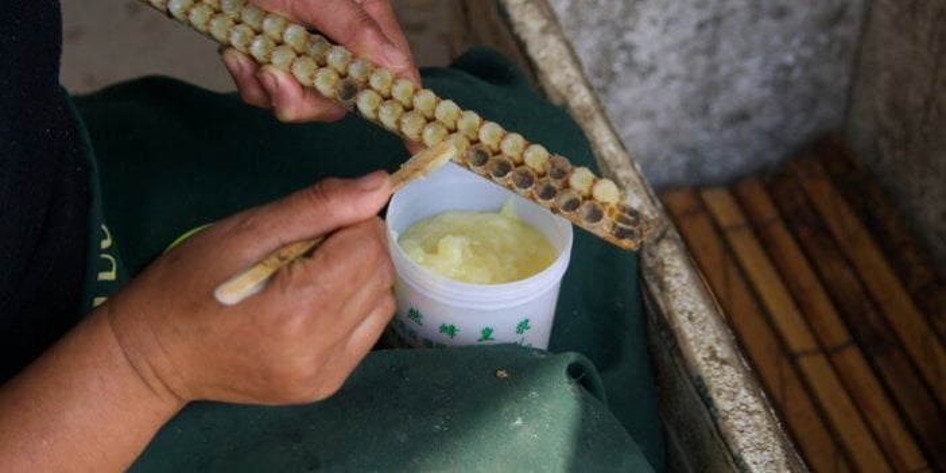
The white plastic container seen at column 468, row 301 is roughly 8.6 cm across.
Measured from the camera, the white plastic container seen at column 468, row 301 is 78.4 cm away.
